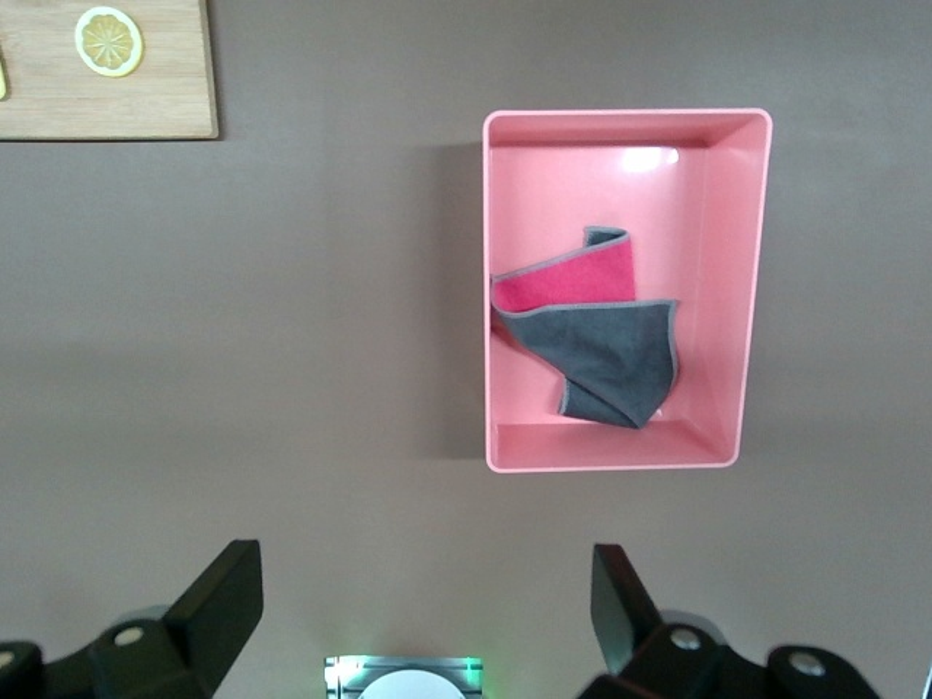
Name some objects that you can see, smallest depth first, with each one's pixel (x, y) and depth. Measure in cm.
lemon slice: [109, 42], 51.4 cm
wooden cutting board: [51, 93], 52.6 cm
pink plastic tray: [689, 185], 56.9 cm
pink and gray cloth: [578, 310], 58.2 cm

